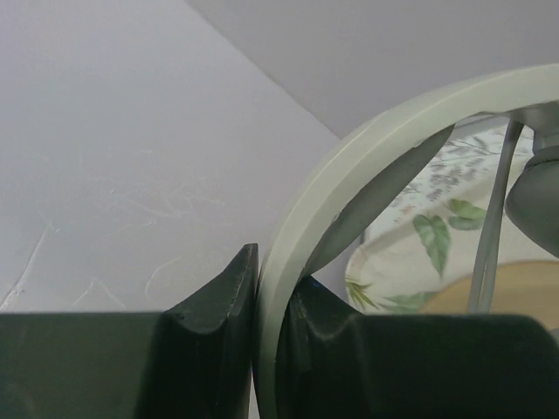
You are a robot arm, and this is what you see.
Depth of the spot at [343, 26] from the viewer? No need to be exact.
0.34 meters
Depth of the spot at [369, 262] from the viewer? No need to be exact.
0.42 meters
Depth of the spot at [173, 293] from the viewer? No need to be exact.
0.29 meters
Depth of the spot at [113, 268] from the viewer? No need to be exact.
0.26 meters
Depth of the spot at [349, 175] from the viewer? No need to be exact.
0.09 meters
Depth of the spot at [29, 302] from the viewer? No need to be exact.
0.22 meters
